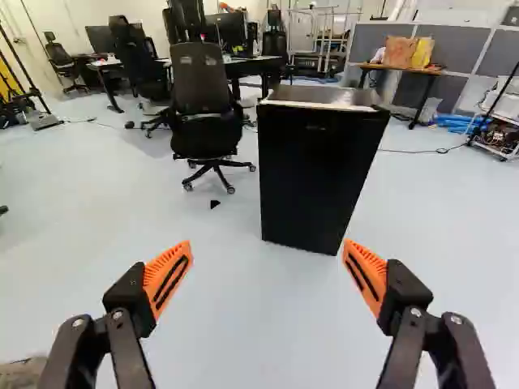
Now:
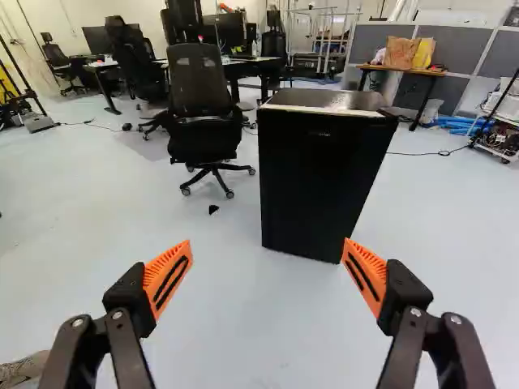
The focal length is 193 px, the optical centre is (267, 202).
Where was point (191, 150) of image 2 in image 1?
[193, 146]
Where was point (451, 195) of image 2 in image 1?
[447, 192]
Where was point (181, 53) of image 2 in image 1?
[183, 52]
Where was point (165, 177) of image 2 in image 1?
[168, 174]
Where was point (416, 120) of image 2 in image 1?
[415, 118]
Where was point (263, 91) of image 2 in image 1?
[263, 89]
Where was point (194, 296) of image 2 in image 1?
[195, 286]
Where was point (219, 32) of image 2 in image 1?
[220, 32]
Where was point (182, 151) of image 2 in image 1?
[185, 147]
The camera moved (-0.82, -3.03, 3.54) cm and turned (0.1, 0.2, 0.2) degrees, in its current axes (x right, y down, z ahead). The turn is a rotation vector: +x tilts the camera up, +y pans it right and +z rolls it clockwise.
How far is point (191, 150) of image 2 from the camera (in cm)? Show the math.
Match in image 1: (193, 146)
Lens distortion: small
With the camera's turn undone = (193, 146) rotated by (-0.1, -0.2, -0.2) degrees = (192, 147)
Disparity in y = 147 - 150 = -3 px, too small to triangulate
Depth by eye ≈ 119.9 cm
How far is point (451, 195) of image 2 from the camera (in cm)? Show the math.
Match in image 1: (447, 192)
Lens distortion: small
With the camera's turn undone = (447, 192) rotated by (-0.1, -0.2, -0.2) degrees = (446, 192)
Disparity in x = 446 - 451 = -5 px, too small to triangulate
Depth by eye ≈ 153.5 cm
